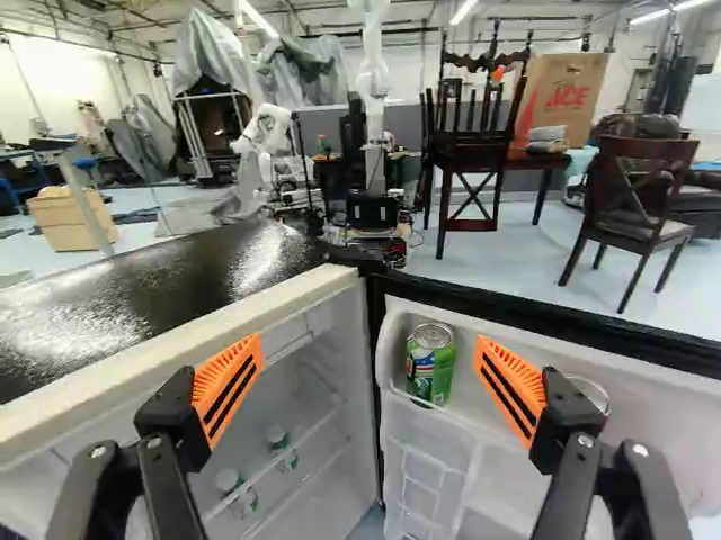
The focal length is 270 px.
Along its longest axis, how long is the green can?
(1) 15.7 centimeters
(2) 10.8 centimeters
(3) 7.4 centimeters
(4) 22.8 centimeters
(2) 10.8 centimeters
distance the fridge seen at x=446, y=471 and the green can seen at x=429, y=345
(1) 48.6 centimeters
(2) 24.6 centimeters
(2) 24.6 centimeters
Okay, the green can versus the cardboard box seen at x=564, y=83: which one's closer to the camera?
(1) the cardboard box
(2) the green can
(2) the green can
Give your best guess for how wide the green can is.
(1) 5.9 centimeters
(2) 10.8 centimeters
(1) 5.9 centimeters
